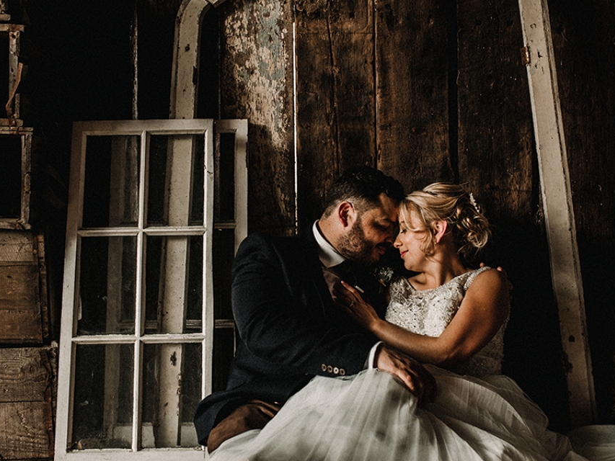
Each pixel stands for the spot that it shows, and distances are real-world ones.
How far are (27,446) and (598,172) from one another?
132 inches

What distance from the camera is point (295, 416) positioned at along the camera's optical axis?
1585mm

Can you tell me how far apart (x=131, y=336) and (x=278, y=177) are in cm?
113

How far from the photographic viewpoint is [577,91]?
246cm

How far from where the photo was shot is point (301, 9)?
251 cm

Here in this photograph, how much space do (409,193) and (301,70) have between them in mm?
906

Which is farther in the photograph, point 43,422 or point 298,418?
point 43,422

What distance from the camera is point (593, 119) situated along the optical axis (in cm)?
246

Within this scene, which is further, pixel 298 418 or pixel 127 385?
pixel 127 385

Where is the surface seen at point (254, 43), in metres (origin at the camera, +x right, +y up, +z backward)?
(-0.30, 1.05, -2.53)

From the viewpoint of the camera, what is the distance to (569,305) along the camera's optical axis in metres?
2.32

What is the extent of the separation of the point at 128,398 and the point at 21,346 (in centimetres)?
62

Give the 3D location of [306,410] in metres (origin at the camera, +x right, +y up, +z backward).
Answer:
(0.00, -0.64, -1.61)

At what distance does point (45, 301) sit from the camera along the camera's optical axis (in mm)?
2269

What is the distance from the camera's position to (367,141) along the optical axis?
2488mm

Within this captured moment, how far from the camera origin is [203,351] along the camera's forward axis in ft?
7.48

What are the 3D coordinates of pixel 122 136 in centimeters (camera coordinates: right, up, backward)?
(-98, 50, -239)

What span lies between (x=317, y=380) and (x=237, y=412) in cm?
38

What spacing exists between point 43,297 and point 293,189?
1.39 metres

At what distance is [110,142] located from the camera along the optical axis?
2.40m
